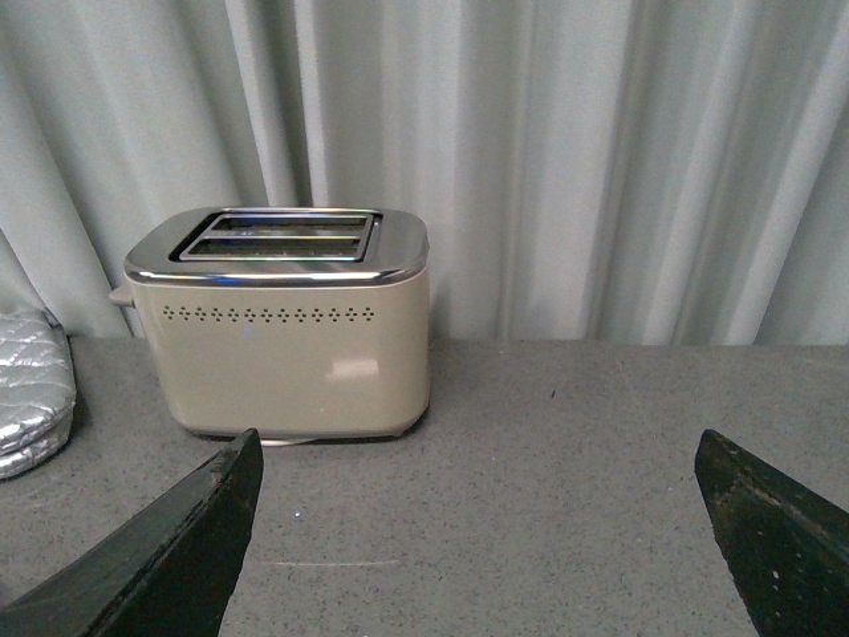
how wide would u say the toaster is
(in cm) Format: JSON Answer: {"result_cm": 23.7}
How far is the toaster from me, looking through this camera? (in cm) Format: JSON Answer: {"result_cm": 41.5}
